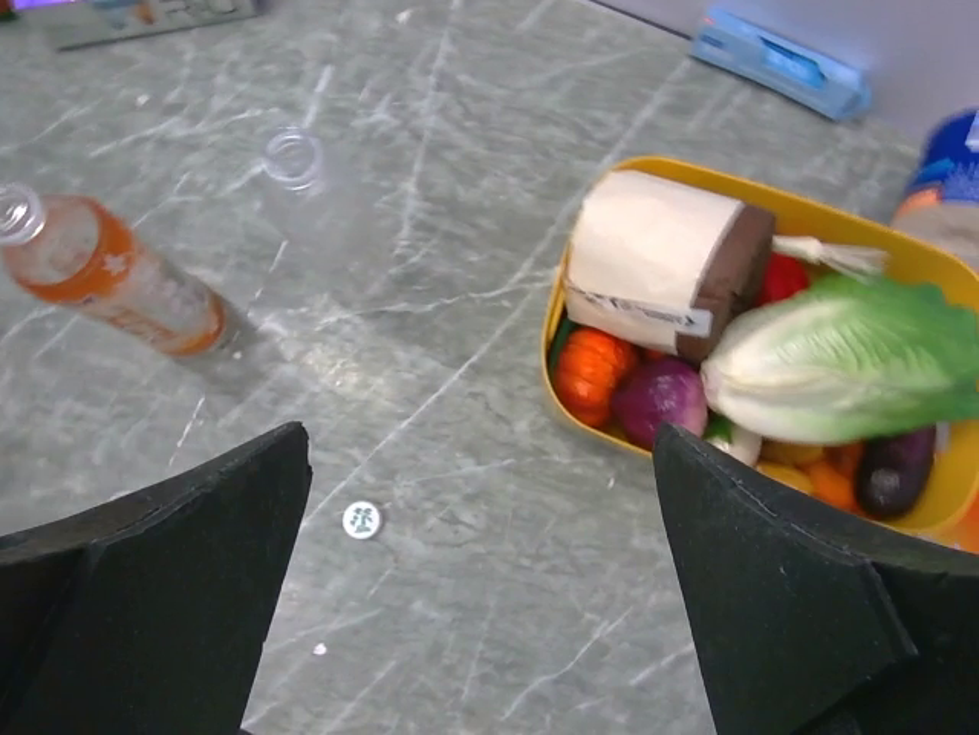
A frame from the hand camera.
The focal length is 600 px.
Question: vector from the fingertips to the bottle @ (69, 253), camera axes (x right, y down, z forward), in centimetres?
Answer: [-22.8, -7.8, 17.3]

